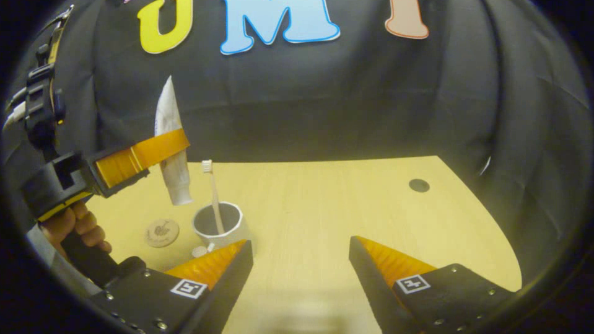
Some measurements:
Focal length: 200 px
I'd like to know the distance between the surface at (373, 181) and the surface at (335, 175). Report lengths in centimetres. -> 10.2cm
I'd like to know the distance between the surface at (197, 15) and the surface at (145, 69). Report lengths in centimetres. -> 32.1cm
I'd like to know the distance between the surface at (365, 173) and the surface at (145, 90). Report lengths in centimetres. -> 86.5cm
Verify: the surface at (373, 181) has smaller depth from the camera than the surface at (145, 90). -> yep
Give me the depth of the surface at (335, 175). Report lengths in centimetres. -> 51.5cm
